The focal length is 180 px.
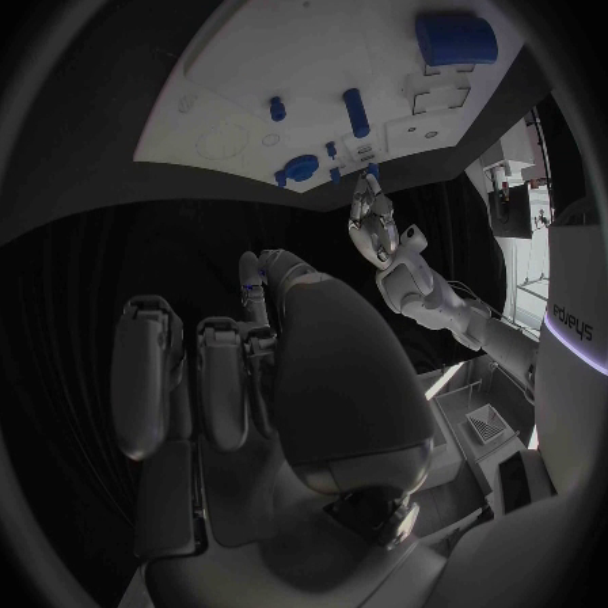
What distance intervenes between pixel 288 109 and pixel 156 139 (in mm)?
135

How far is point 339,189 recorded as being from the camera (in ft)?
1.677

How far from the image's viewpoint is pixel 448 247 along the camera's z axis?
105.9 cm

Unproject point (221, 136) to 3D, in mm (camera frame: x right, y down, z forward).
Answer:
(-90, -152, 157)

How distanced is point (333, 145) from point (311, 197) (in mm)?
310

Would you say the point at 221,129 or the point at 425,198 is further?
the point at 425,198

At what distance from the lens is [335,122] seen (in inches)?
7.25

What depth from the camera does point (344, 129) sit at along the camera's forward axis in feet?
0.668

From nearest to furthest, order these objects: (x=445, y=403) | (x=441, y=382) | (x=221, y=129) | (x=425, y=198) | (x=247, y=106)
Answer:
(x=247, y=106) → (x=221, y=129) → (x=425, y=198) → (x=441, y=382) → (x=445, y=403)

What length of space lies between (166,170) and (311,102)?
191 mm

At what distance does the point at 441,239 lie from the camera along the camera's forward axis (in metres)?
1.062

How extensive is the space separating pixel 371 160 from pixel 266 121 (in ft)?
0.811

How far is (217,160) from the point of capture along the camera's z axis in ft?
0.653

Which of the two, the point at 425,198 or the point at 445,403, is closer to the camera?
the point at 425,198

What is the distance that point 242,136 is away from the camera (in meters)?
0.170

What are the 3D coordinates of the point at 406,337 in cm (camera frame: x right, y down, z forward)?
(71.8, 18.5, 115.5)

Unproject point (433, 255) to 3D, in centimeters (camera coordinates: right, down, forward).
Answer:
(92.1, -26.9, 109.1)

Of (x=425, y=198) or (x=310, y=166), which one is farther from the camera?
(x=425, y=198)

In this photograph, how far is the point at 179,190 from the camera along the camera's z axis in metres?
0.231

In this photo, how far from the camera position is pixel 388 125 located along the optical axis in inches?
7.72

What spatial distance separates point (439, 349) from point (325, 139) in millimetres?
1425

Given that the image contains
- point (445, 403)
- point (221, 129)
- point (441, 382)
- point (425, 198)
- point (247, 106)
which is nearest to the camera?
point (247, 106)

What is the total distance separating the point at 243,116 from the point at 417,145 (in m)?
0.312
